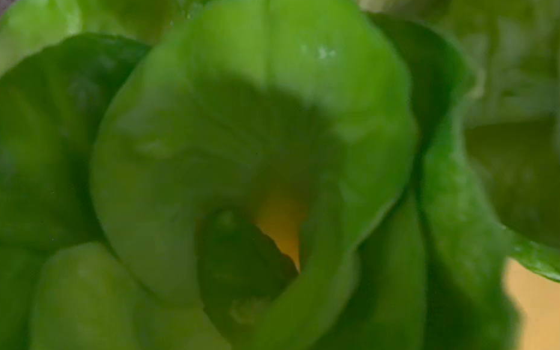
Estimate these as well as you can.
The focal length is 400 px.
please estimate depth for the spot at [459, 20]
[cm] about 14.0 cm
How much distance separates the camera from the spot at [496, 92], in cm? about 12.9 cm
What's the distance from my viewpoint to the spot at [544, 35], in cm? about 12.6 cm
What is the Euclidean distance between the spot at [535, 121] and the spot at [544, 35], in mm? about 24 mm
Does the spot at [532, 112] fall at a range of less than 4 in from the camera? nope
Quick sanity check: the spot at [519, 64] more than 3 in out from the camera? yep
